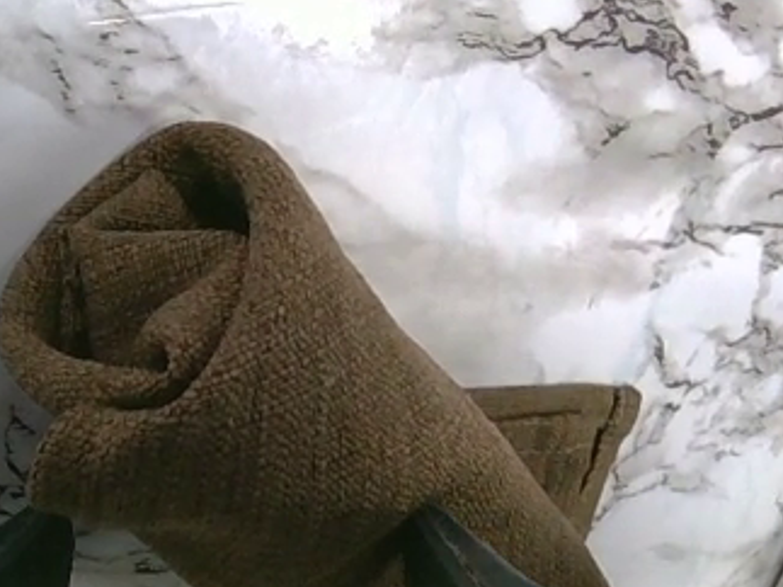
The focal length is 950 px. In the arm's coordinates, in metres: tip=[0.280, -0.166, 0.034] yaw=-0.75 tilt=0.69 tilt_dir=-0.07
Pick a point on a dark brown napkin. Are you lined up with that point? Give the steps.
Dark brown napkin: pixel (250, 420)
Spot straight below the gripper: (235, 526)
Offset right in the picture: about -0.005 m
Offset up in the picture: about 0.026 m
Picture right, in the arm's axes = (cos(yaw), sin(yaw)) = (cos(-0.75), sin(-0.75)) = (0.732, -0.682)
Picture up, in the arm's axes = (-sin(yaw), cos(yaw)) = (0.682, 0.732)
Move = offset right * picture right + offset up * picture up = -0.005 * (0.732, -0.682) + 0.026 * (0.682, 0.732) = (0.014, 0.022) m
New position = tip + move = (0.280, -0.166) + (0.014, 0.022) = (0.294, -0.144) m
Length of the move = sqrt(0.014^2 + 0.022^2) = 0.026 m
Lined up (within 0.02 m)? 0.026 >= 0.02, so no
